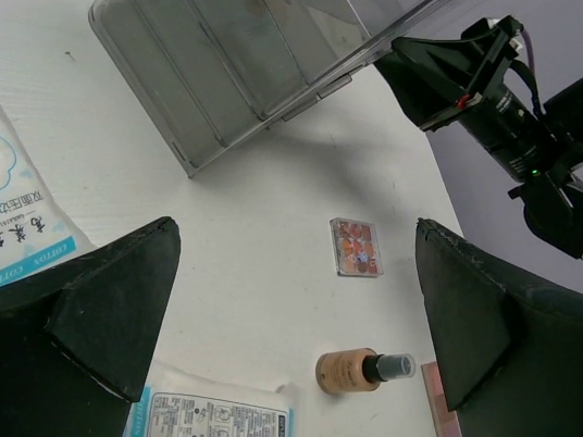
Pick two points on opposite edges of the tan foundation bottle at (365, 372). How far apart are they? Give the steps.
Physical size ≈ 3.4 cm
Endpoints: (363, 349), (367, 390)
Size in the image = √((367 − 363)² + (390 − 349)²) = 41 px
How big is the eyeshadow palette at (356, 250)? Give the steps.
Physical size ≈ 6.7 cm
Endpoints: (352, 220), (360, 276)
Size in the image = √((360 − 352)² + (276 − 220)²) = 57 px
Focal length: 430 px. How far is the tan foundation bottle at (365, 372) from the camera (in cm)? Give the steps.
Depth = focal length × physical size / size in the image = 430 × 3.4 / 41 = 35.7 cm
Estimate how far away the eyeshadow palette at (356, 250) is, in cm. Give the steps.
Depth = focal length × physical size / size in the image = 430 × 6.7 / 57 = 50.5 cm
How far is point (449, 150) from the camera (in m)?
0.805
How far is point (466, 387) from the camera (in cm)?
9.9
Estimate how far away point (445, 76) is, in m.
0.380
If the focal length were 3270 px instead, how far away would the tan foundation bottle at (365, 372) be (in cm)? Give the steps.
Depth = focal length × physical size / size in the image = 3270 × 3.4 / 41 = 271.2 cm
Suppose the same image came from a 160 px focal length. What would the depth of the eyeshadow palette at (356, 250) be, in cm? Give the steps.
Depth = focal length × physical size / size in the image = 160 × 6.7 / 57 = 18.8 cm
